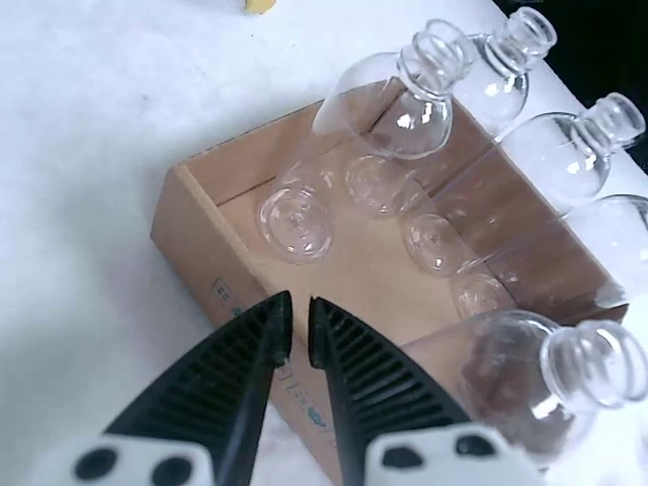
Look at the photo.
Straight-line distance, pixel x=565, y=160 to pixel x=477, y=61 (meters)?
0.053 m
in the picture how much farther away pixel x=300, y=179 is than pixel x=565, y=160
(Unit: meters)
0.048 m
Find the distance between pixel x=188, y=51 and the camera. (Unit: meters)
0.243 m
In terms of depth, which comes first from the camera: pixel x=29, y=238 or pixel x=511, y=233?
pixel x=29, y=238
